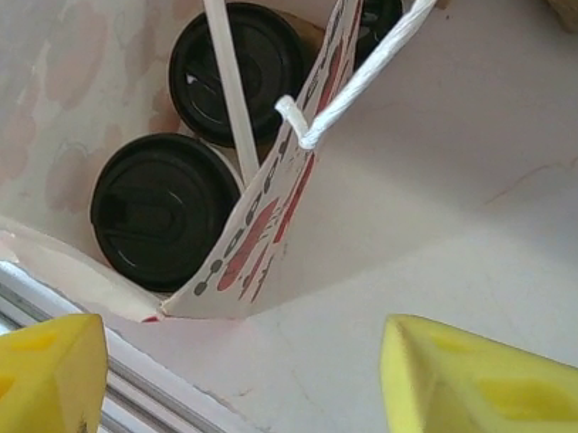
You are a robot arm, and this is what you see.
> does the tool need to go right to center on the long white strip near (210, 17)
no
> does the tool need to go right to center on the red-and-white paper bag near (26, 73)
no
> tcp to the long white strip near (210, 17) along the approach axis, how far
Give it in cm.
About 23.4 centimeters, forward only.
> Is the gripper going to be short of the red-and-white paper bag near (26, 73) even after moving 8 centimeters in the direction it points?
yes
